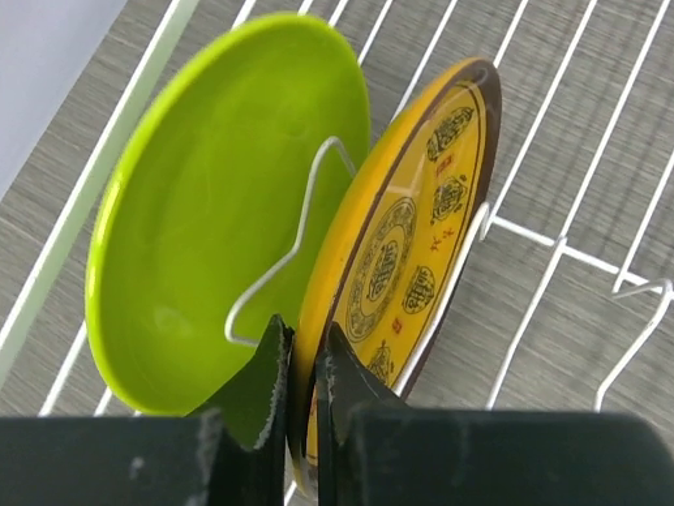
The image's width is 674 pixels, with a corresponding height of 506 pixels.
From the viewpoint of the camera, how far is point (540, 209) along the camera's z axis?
0.827 feet

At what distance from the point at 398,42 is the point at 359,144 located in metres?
0.088

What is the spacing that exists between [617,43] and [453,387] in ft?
0.618

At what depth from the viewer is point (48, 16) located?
28.1 cm

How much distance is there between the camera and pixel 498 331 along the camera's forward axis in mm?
246

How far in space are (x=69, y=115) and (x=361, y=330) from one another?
0.707 ft

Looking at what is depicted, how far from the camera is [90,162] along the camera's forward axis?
10.91 inches

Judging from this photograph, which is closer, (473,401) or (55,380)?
(473,401)

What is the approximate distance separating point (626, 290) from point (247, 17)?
23.9 cm

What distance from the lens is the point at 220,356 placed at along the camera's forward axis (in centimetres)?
18.7

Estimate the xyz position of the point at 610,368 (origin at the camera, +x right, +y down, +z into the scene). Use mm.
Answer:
(127, 54, 239)

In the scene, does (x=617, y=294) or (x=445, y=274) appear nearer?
(x=445, y=274)

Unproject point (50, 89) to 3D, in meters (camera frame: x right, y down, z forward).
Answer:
(-0.171, -0.097, 0.299)

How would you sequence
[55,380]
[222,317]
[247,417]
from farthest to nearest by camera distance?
[55,380], [222,317], [247,417]

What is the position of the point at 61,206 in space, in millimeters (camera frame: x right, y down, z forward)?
(-152, -26, 278)

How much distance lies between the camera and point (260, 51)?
6.32 inches

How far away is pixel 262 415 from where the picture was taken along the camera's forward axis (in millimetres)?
78

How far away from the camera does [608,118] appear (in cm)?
25.5

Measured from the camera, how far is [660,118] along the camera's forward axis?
0.252m

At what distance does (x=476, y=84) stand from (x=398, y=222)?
5.2cm

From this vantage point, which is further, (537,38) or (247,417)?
(537,38)

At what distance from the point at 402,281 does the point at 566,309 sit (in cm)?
9.4

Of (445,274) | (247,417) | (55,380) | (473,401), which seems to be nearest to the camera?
(247,417)
